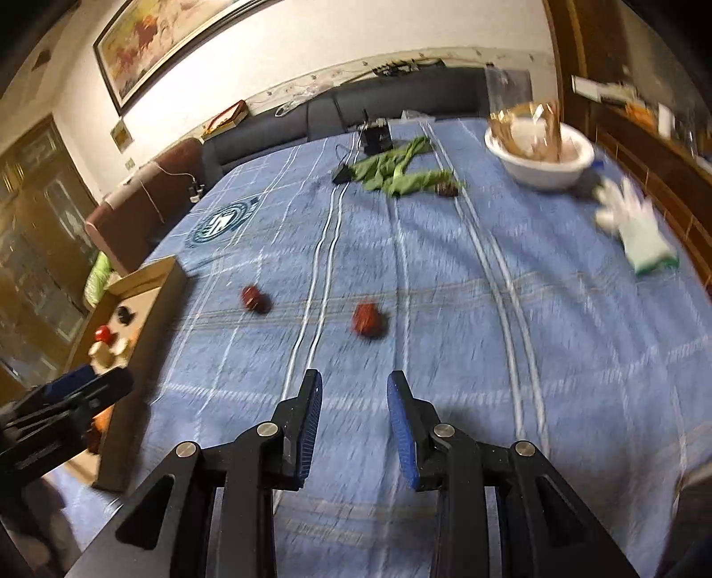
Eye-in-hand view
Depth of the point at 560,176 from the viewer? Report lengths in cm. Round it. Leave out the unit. 22
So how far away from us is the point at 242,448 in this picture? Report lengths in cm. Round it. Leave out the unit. 7
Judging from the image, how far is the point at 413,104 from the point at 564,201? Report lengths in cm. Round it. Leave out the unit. 108
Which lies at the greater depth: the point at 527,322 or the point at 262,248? point at 262,248
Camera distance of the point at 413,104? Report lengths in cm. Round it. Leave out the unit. 96
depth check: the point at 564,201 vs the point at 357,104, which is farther point at 357,104
